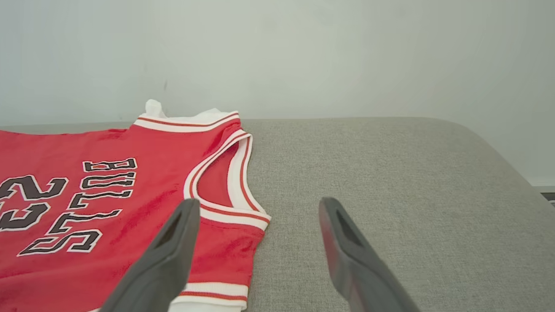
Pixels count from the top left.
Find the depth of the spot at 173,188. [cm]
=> I'd estimate 30.8 centimeters.
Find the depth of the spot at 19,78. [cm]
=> I'd estimate 60.3 centimeters.
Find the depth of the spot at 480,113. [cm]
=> I'd estimate 65.2 centimeters.
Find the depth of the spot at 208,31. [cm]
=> I'd estimate 56.2 centimeters.
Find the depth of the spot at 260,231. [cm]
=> I'd estimate 25.7 centimeters.
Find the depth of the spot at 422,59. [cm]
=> I'd estimate 59.1 centimeters.
